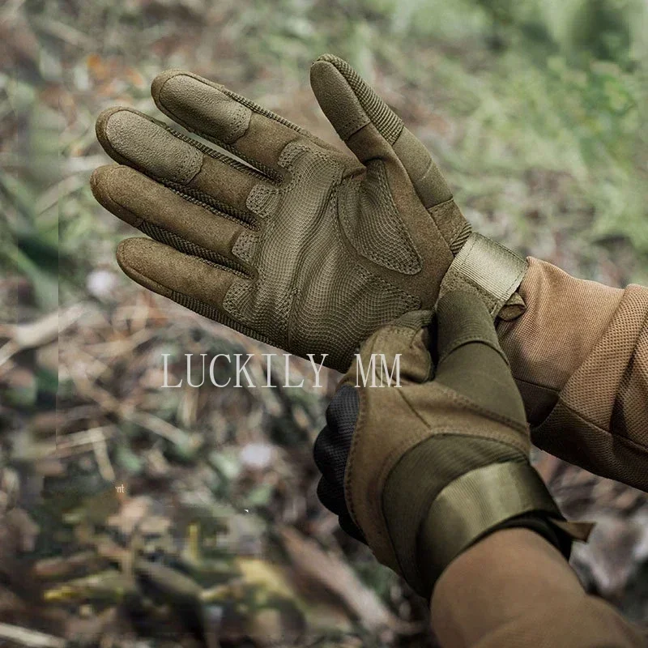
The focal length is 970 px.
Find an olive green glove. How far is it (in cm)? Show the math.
Location: (288, 213)
Endpoints: (100, 168), (518, 278)
Span in pixels = sqrt((518 - 100)^2 + (278 - 168)^2) = 432 px
Actual span: about 24.9 cm
Distance from the camera = focal length * actual span / span in pixels = 970 * 24.9 / 432 = 55.9 cm
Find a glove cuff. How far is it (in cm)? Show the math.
Location: (483, 513)
Endpoints: (405, 575), (544, 486)
Span in pixels = sqrt((544 - 405)^2 + (575 - 486)^2) = 165 px
Actual span: about 7.2 cm
Distance from the camera = focal length * actual span / span in pixels = 970 * 7.2 / 165 = 42.3 cm
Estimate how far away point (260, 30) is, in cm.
71.4
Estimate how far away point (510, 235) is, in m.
0.72
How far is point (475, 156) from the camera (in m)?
0.72
